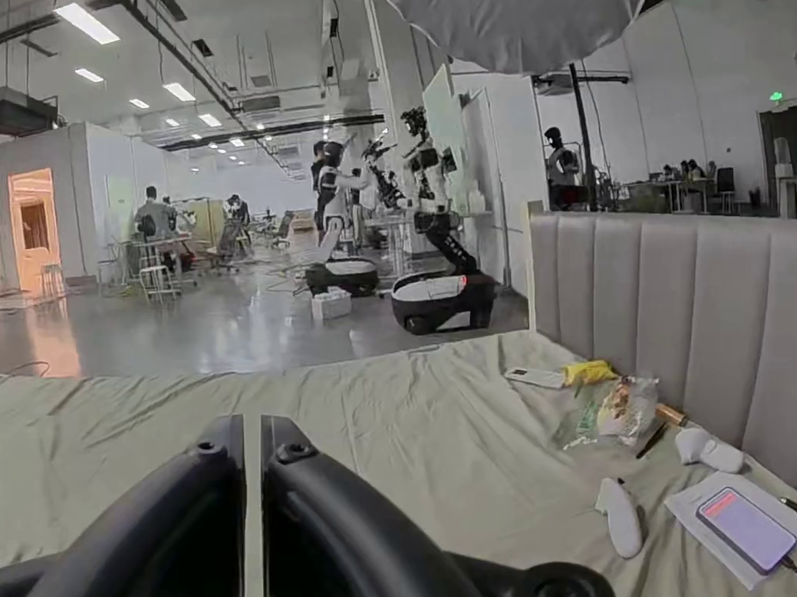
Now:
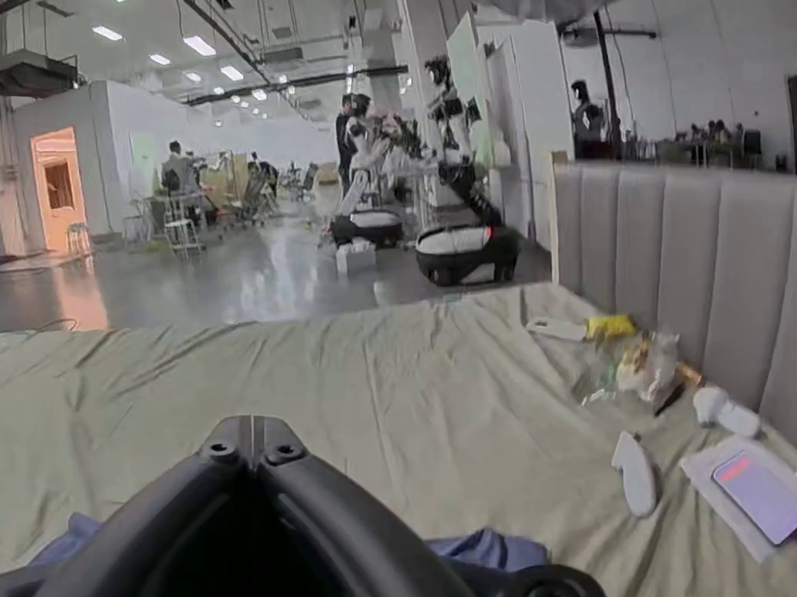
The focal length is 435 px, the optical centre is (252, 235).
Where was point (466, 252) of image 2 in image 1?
[441, 299]
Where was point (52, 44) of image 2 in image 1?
[34, 83]
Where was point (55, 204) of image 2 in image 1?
[30, 244]
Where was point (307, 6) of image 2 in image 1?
[286, 56]
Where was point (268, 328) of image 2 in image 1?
[245, 379]
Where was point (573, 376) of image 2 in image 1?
[553, 424]
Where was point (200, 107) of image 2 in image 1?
[177, 153]
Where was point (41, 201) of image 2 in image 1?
[16, 240]
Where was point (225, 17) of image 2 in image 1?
[206, 64]
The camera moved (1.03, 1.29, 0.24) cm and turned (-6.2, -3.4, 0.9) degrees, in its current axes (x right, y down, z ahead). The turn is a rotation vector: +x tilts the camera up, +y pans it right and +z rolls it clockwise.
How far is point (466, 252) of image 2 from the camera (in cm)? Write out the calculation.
Same point in image 1: (441, 299)
Lens distortion: too large to triangulate
Depth by eye ≈ 256.1 cm
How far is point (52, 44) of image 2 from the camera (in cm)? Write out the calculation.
Same point in image 1: (34, 83)
Lens distortion: too large to triangulate
Depth by eye ≈ 747.1 cm
